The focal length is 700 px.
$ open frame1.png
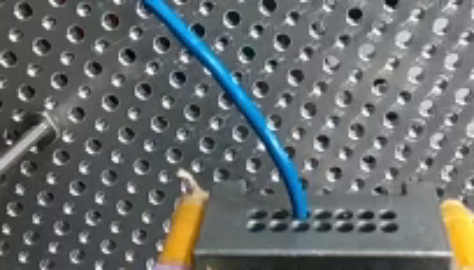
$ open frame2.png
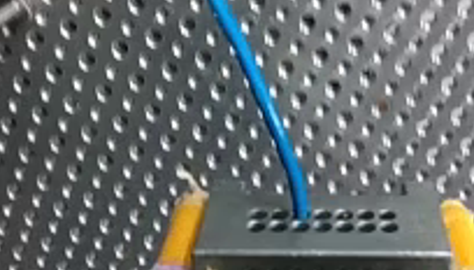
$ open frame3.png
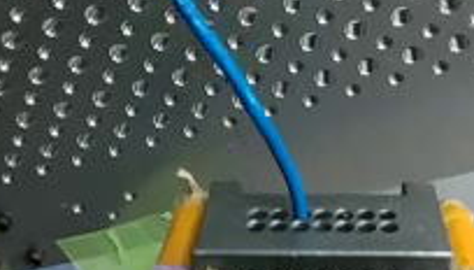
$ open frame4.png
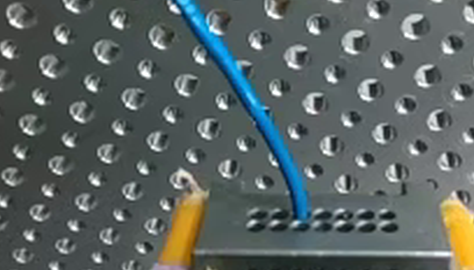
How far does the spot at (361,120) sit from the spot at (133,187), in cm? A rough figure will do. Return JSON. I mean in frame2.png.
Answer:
{"value_cm": 14}
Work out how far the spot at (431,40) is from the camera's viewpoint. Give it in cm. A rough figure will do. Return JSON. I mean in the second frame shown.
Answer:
{"value_cm": 35}
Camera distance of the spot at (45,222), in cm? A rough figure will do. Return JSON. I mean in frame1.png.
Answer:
{"value_cm": 41}
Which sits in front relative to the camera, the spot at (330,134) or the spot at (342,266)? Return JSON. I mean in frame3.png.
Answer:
{"value": "spot at (342,266)"}
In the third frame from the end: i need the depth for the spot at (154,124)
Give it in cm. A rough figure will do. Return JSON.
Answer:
{"value_cm": 39}
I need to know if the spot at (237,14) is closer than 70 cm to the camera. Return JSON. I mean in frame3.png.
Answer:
{"value": true}
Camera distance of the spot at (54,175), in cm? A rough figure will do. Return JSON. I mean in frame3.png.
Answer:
{"value_cm": 36}
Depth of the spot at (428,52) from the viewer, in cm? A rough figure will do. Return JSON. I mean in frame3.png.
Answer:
{"value_cm": 29}
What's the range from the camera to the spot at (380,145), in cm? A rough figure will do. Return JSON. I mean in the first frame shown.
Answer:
{"value_cm": 37}
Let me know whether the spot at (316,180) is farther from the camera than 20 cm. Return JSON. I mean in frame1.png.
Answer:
{"value": true}
